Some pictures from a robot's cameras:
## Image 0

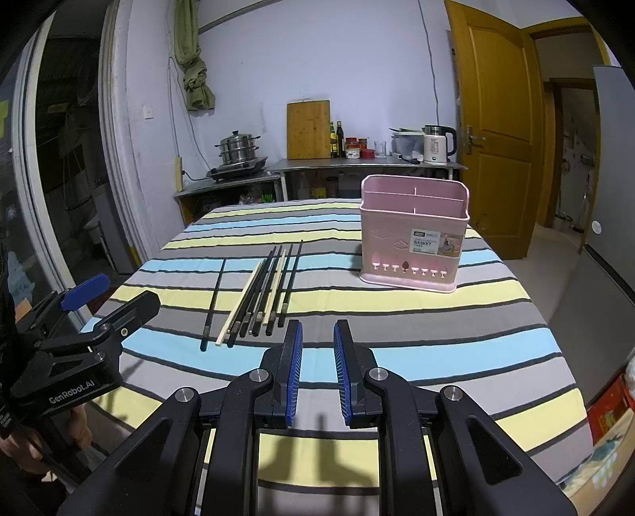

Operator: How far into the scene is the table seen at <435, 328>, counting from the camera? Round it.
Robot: That's 10 inches.
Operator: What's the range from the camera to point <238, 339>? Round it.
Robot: Looks like 11 inches.
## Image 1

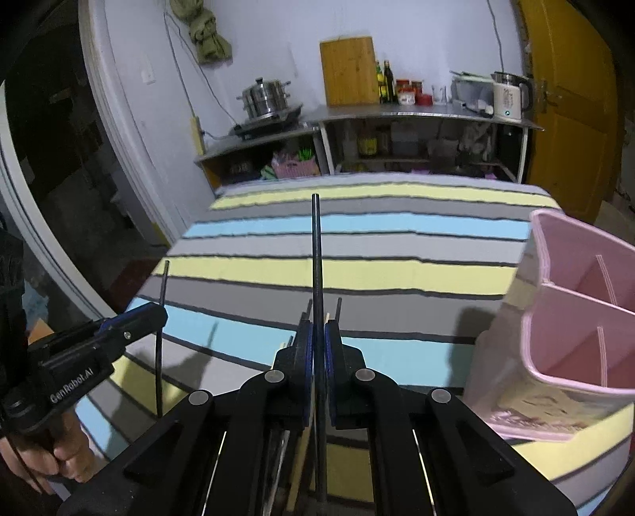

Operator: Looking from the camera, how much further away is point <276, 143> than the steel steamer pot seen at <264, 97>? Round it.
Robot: Something like 7 inches.
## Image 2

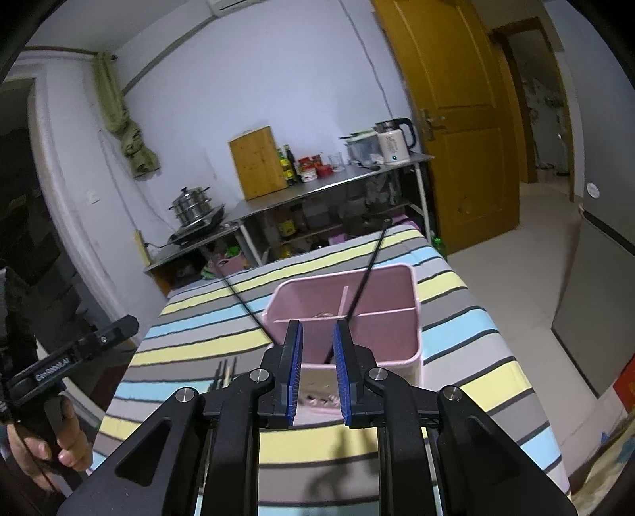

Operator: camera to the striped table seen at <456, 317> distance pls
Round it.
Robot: I'd say 12 inches.
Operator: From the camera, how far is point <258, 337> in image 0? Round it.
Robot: Looks like 11 inches.
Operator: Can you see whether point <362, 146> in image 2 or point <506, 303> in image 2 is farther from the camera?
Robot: I'd go with point <362, 146> in image 2.
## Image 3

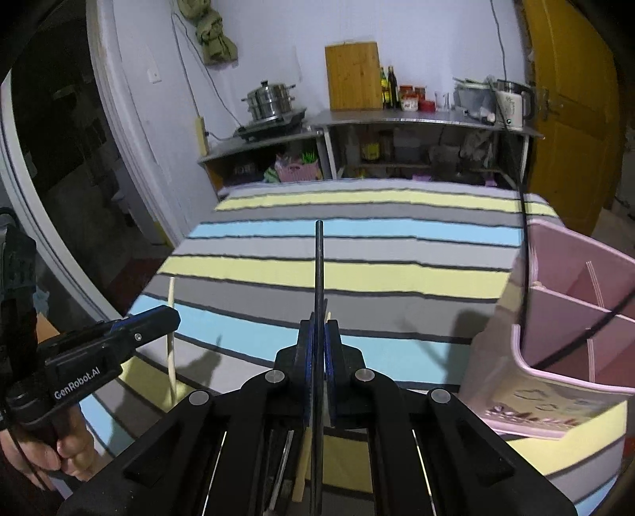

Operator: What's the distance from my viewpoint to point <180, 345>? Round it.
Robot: It's 10 inches away.
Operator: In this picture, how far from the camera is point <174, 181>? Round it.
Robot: Its depth is about 43 inches.
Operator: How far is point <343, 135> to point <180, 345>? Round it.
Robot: Close to 52 inches.
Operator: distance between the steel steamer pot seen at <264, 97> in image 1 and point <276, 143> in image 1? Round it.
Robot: Close to 11 inches.
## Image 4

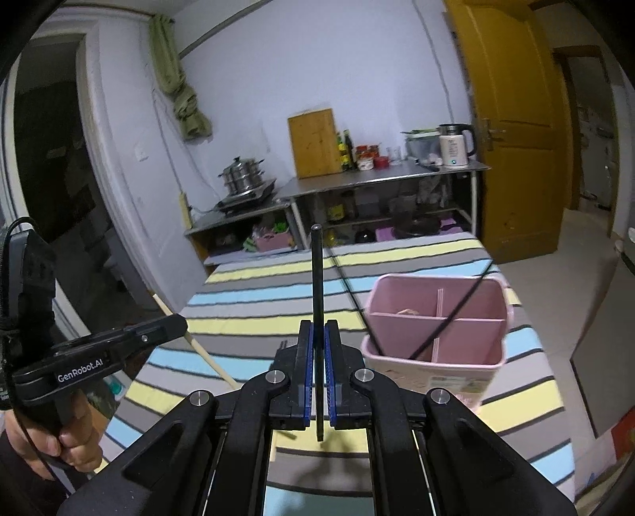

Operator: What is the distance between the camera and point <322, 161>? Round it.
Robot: 58 inches from the camera.
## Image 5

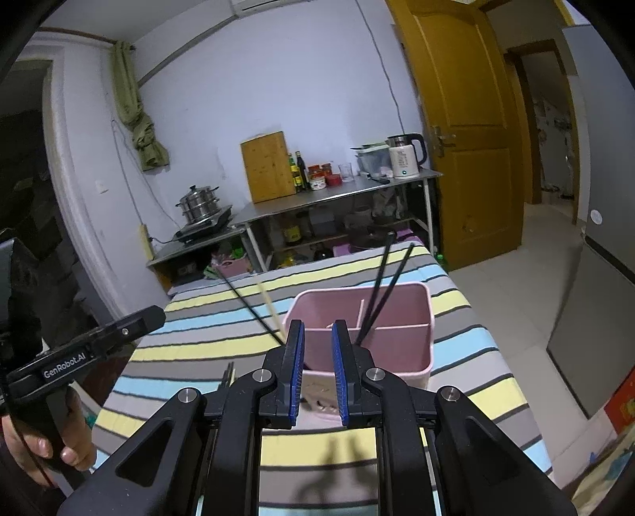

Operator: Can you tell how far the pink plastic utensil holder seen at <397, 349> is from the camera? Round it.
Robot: The pink plastic utensil holder seen at <397, 349> sits about 9 inches away.
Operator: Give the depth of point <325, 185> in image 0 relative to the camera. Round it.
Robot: I'd estimate 65 inches.
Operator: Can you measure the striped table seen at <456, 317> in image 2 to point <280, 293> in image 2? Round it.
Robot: The distance is about 10 inches.
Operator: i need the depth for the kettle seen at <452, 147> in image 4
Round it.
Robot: Estimated at 38 inches.
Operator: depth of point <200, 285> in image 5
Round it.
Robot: Approximately 55 inches.
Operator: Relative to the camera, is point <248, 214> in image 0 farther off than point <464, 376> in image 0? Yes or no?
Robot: Yes
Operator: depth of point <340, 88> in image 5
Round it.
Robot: That's 51 inches.
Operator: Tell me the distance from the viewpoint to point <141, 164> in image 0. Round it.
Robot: Roughly 41 inches.
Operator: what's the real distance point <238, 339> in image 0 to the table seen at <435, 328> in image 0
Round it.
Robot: Around 9 inches.
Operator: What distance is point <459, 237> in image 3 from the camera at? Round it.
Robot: I'd estimate 12 inches.
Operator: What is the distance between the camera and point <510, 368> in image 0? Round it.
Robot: Maybe 7 inches.
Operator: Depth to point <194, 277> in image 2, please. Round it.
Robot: Point <194, 277> in image 2 sits about 57 inches away.
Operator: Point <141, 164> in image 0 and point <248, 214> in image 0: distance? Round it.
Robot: Close to 39 inches.
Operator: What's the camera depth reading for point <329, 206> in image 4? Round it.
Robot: It's 62 inches away.
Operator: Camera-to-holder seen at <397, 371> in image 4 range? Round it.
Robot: About 8 inches from the camera.
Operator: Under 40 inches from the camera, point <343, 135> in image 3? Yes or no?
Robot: No
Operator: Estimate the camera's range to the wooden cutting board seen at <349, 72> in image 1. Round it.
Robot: The camera is 41 inches from the wooden cutting board seen at <349, 72> in image 1.
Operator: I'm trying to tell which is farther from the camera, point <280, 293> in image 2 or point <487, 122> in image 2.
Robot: Point <487, 122> in image 2 is further away.
